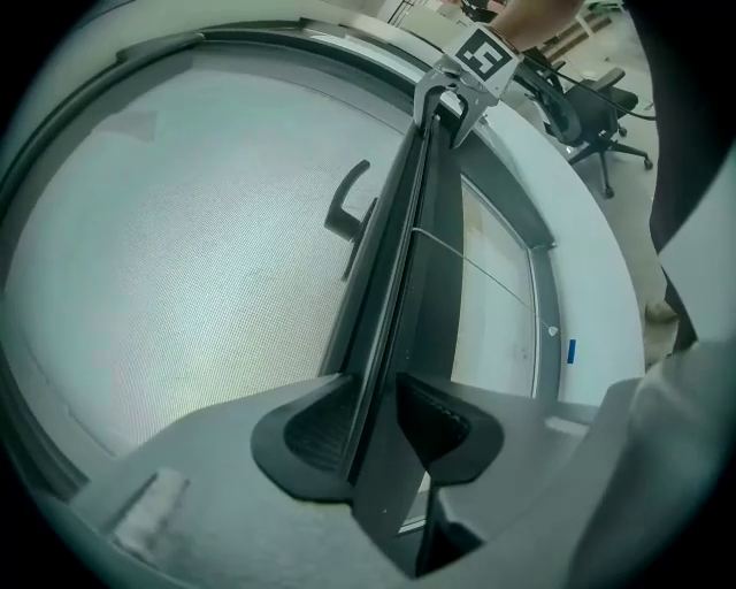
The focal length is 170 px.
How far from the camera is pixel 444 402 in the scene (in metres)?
0.067

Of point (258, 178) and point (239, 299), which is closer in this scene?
point (239, 299)

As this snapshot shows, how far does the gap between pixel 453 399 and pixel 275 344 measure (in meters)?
0.161

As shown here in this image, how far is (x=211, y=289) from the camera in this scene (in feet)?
0.452

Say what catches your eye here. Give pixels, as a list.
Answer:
- bar (403, 230)
- office chair (597, 109)

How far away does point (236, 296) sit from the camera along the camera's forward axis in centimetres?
14.9

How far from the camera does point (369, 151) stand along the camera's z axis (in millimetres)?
279

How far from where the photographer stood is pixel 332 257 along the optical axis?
202 mm

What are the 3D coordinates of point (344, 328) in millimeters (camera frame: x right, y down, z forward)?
(-19, 28, 123)

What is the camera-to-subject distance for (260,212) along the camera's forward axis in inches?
6.86

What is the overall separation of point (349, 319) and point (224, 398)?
0.151m

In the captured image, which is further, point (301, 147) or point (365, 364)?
point (301, 147)

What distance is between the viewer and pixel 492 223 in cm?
51.4

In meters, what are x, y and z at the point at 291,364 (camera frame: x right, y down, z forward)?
(-0.080, 0.076, 0.159)

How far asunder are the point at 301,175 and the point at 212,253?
15.4 cm

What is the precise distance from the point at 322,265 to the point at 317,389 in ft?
0.470

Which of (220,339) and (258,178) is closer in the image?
(220,339)

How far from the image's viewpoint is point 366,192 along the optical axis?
24.7 centimetres
